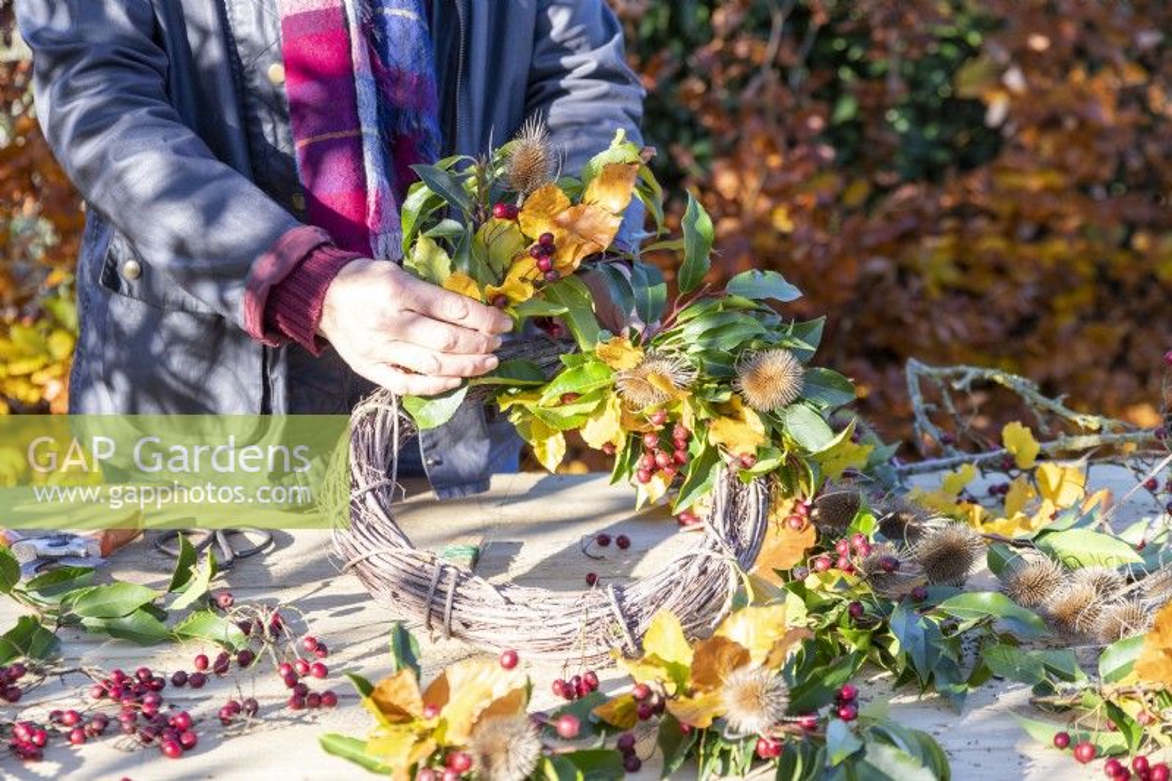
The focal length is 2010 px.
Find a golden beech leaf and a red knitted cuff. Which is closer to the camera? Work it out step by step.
Golden beech leaf: at (473, 695), depth ~ 130.2 cm
Red knitted cuff: at (305, 296), depth ~ 154.1 cm
Comparison: 130.2 < 154.1
Closer to the camera: golden beech leaf
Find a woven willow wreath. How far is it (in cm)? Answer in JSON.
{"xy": [602, 387], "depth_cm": 149.4}
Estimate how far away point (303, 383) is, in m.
1.876
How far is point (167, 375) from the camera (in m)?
1.858
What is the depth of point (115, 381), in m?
1.887
